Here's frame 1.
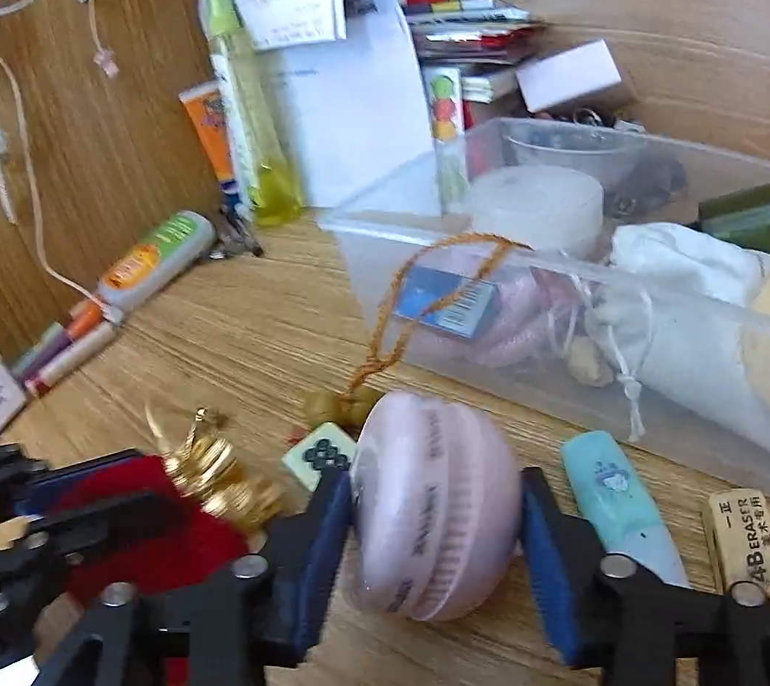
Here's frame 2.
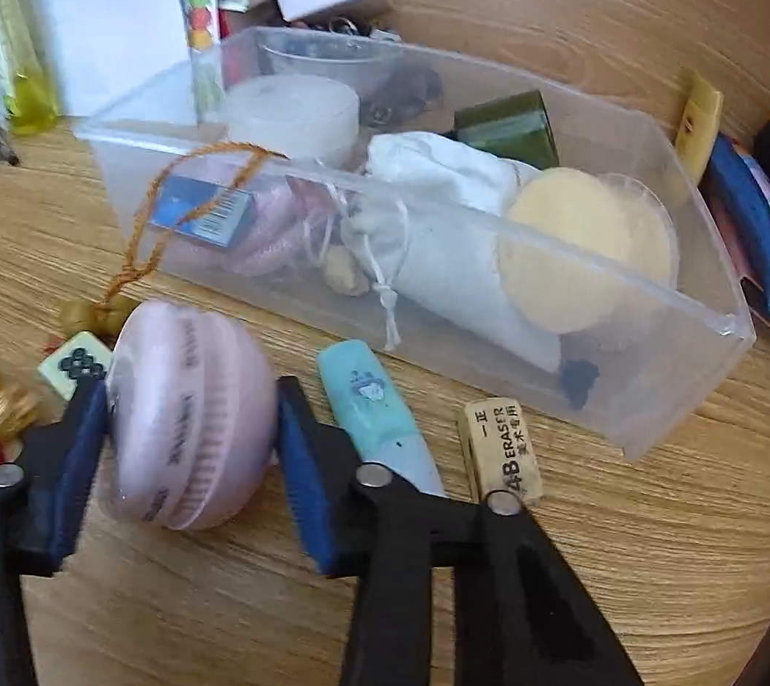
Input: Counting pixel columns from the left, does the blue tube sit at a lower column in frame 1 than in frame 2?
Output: no
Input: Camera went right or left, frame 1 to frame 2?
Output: right
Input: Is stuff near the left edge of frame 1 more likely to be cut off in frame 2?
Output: yes
